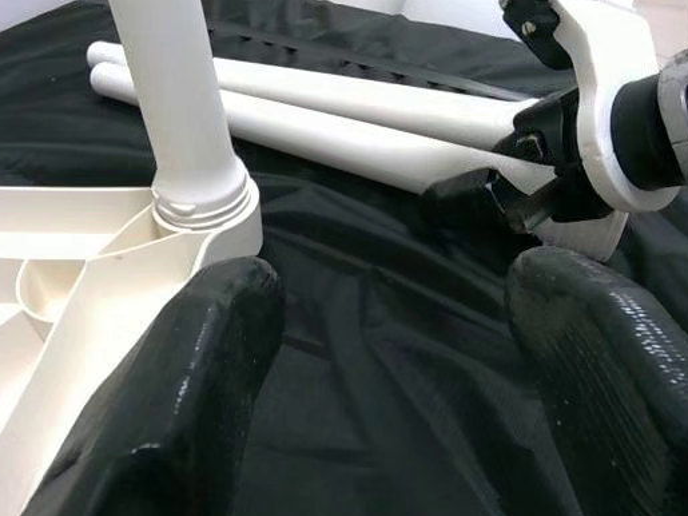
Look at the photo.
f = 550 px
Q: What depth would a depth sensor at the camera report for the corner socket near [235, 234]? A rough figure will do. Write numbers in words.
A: Twenty-six centimetres.
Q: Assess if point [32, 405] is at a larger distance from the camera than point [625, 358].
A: Yes.
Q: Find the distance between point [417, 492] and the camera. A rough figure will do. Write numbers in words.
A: Twenty centimetres.
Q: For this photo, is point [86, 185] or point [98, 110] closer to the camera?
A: Point [86, 185].
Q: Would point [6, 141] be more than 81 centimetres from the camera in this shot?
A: No.
